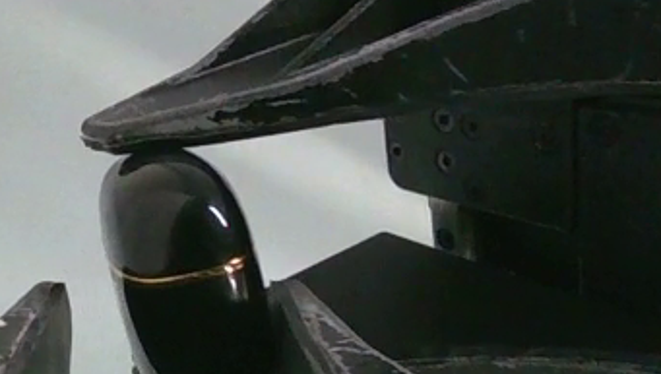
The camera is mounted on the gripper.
Which is nearer to us in this shot, the point at (231, 111) or the point at (103, 318)?
Answer: The point at (231, 111).
Camera-to-point at (161, 365) range?
Answer: Roughly 12.5cm.
what depth is the point at (473, 283) at
Answer: Roughly 18.8cm.
How far does the camera sit from the point at (198, 318)?
Answer: Roughly 12.4cm.
